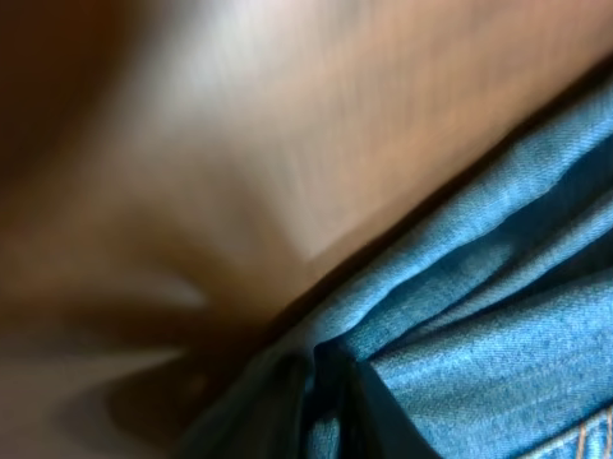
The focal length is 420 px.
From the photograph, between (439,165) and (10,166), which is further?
(439,165)

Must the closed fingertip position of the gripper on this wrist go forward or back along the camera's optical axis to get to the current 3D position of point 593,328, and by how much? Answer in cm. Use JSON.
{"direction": "forward", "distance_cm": 1.8}

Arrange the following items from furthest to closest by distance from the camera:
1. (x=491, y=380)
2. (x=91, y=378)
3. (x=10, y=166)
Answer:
(x=491, y=380) > (x=91, y=378) > (x=10, y=166)

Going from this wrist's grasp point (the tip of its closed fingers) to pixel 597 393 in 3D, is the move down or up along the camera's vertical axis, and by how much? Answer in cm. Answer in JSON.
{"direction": "down", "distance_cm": 1.9}

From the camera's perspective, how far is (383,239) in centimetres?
9.8

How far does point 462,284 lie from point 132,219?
0.08 metres

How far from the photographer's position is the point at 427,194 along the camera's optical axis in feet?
0.32

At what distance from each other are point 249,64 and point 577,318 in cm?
10.6

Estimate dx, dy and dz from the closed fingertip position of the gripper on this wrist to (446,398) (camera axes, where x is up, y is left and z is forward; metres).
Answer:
(-0.013, -0.035, 0.017)

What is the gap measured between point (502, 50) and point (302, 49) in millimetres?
45

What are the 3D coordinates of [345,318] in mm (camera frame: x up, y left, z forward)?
(-21, -9, 97)

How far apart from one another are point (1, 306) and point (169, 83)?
0.05 m

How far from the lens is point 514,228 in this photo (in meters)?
0.10

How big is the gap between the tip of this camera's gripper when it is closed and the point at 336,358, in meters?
0.005

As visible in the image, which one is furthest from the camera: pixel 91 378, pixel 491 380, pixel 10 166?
pixel 491 380

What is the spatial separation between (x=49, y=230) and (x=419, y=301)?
78 millimetres

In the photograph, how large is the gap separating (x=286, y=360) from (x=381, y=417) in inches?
1.22

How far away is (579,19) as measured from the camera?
0.09 m

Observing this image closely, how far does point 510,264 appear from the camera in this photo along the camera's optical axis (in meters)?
0.10

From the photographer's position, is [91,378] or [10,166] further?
[91,378]

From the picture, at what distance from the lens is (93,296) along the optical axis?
79 millimetres

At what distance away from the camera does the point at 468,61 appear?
0.275ft

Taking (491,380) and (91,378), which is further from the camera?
(491,380)

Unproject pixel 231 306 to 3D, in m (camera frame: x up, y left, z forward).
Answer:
(-0.017, 0.016, 0.092)

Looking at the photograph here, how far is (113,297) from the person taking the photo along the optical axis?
8.0 cm

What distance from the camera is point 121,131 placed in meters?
0.07

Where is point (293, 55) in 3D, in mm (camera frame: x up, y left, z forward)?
(30, 2, 71)
